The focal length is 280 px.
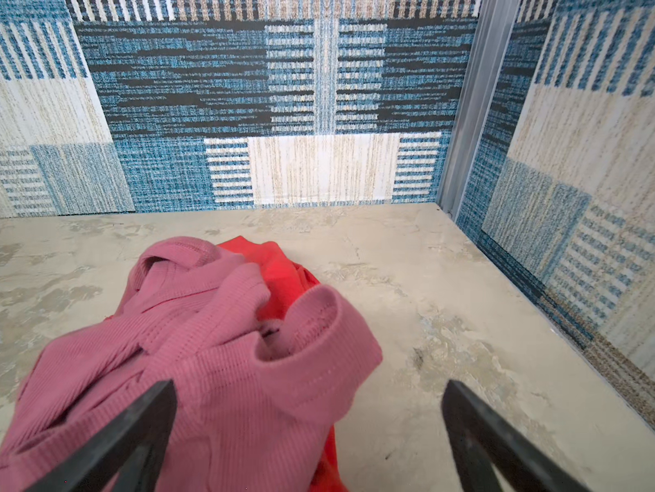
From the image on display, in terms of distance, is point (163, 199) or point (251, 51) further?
point (163, 199)

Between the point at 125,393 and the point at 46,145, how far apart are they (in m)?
0.509

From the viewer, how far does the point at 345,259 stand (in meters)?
0.359

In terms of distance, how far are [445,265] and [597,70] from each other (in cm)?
22.7

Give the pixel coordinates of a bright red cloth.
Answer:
[281,277]

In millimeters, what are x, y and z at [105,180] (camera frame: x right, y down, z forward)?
(-376, -104, 440)

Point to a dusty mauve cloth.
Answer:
[218, 354]

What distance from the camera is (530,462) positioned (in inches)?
2.58

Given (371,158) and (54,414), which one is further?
(371,158)

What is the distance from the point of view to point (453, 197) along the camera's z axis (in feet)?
1.692

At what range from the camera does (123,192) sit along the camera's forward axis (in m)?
0.453

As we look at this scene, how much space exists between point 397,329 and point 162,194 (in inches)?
17.18

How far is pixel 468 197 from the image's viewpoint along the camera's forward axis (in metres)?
0.492

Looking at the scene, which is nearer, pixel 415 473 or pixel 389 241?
pixel 415 473

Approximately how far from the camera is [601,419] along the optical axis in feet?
0.708

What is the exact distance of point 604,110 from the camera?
0.282 m

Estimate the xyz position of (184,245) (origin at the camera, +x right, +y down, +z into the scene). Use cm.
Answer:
(-11.4, -0.1, 21.3)

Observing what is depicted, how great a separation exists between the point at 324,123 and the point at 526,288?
1.193ft

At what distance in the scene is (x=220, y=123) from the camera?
424 millimetres
